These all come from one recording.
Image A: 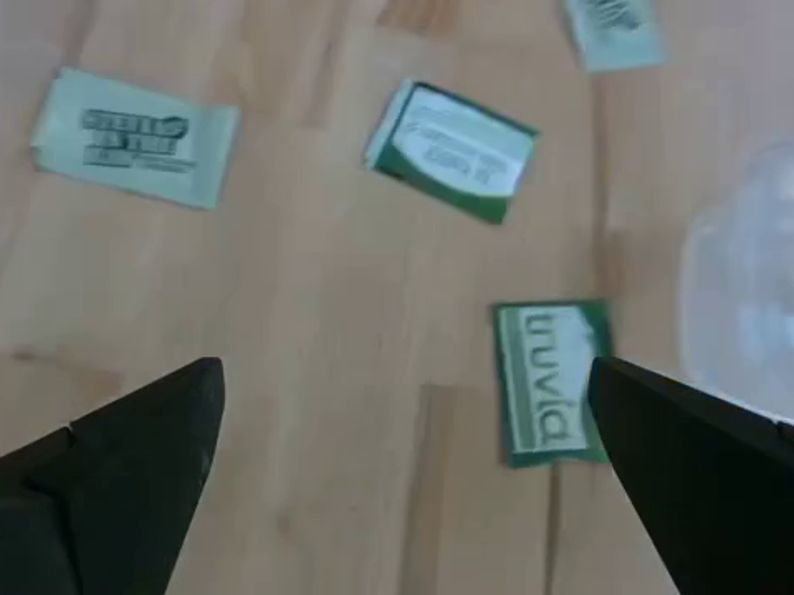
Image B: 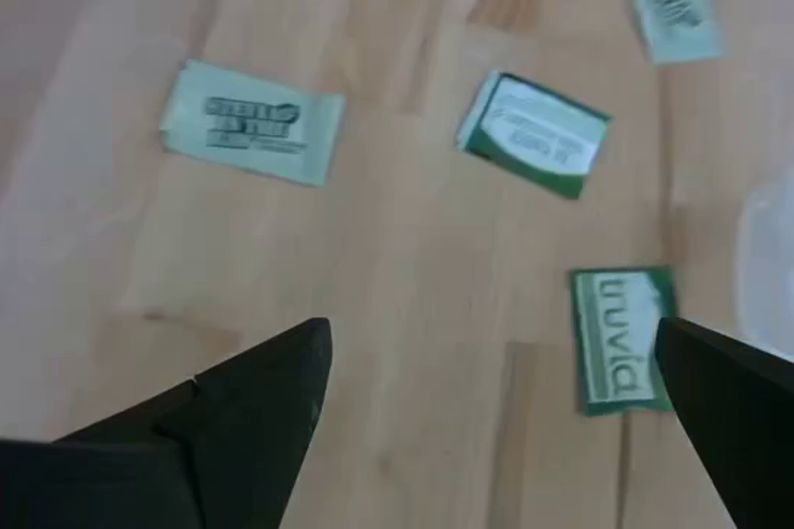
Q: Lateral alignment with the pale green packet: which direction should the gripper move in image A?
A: left
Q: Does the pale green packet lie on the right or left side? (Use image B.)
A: left
